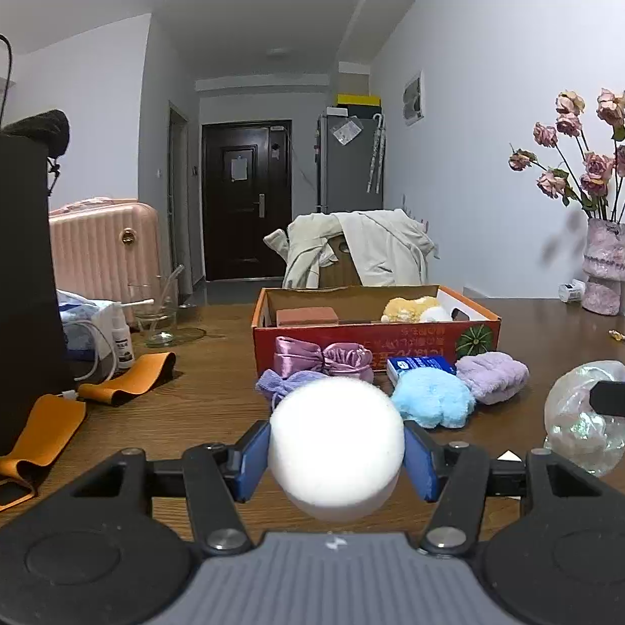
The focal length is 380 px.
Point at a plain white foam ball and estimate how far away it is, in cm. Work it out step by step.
Pixel: (333, 449)
Edges: (269, 446), (404, 452)
Size in the image = √((404 - 269)² + (452 - 446)²) = 135 px
Physical size ≈ 4.9 cm
Depth = focal length · physical size / size in the image = 380 · 4.9 / 135 = 13.8 cm
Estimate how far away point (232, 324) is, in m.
0.677
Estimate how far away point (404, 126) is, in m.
2.424
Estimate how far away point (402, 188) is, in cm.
259.0
